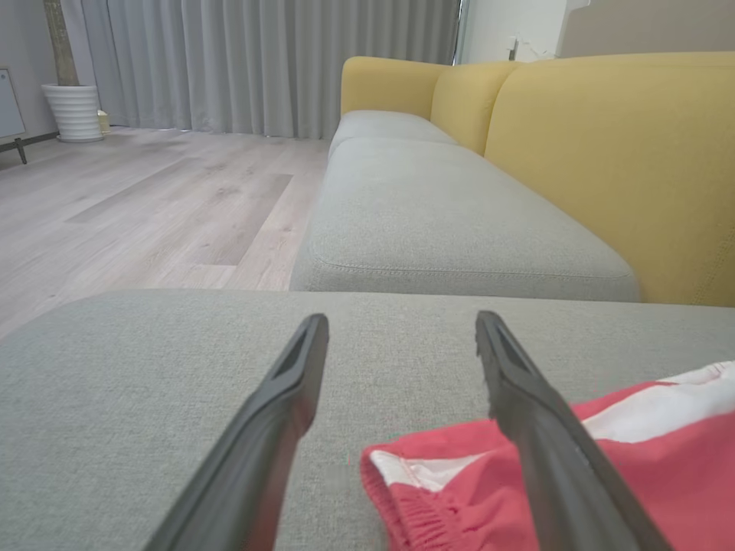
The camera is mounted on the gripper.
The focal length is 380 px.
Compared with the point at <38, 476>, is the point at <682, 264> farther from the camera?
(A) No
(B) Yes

(B)

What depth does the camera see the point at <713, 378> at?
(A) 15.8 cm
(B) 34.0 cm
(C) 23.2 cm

(C)

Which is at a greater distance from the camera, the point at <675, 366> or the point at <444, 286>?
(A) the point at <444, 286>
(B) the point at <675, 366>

(A)

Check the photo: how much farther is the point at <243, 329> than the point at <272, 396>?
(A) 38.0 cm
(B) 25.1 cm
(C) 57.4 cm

(B)

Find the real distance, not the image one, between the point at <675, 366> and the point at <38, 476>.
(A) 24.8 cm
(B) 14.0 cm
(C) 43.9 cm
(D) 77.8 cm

(C)

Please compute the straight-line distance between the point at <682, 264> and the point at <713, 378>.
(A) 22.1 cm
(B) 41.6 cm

(B)

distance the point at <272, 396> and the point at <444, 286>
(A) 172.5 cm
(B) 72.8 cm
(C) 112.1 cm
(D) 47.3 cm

(D)

